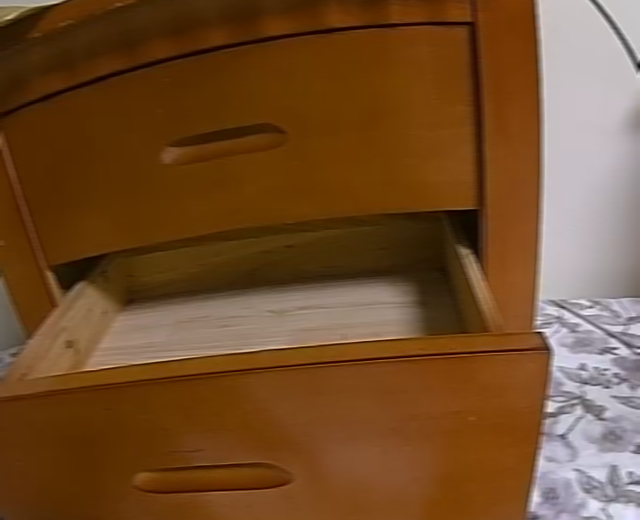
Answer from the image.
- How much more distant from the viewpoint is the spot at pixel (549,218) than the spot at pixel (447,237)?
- about 11.1 inches
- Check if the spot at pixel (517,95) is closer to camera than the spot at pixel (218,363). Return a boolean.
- false
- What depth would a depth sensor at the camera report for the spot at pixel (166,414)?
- about 11.3 inches
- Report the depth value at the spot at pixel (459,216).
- about 20.2 inches
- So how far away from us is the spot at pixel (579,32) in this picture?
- about 27.4 inches
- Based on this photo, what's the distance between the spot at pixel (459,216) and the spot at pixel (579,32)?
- about 16.5 inches
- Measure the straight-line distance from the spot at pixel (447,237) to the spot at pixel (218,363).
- about 12.1 inches
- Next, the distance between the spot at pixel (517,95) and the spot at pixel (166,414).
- about 12.7 inches
